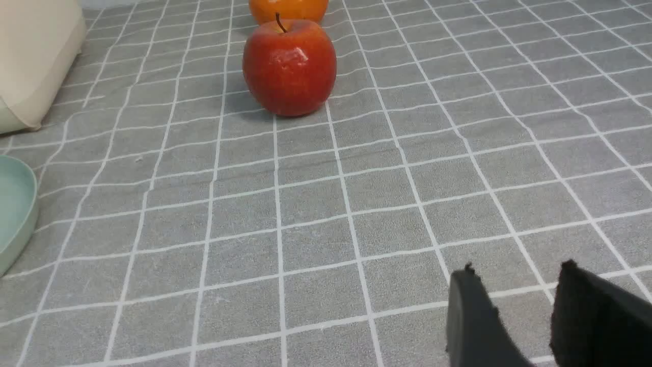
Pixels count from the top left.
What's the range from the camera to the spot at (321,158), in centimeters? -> 37
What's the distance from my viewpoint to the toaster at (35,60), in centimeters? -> 43
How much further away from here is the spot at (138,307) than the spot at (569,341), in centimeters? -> 18
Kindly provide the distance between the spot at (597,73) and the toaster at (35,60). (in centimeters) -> 50
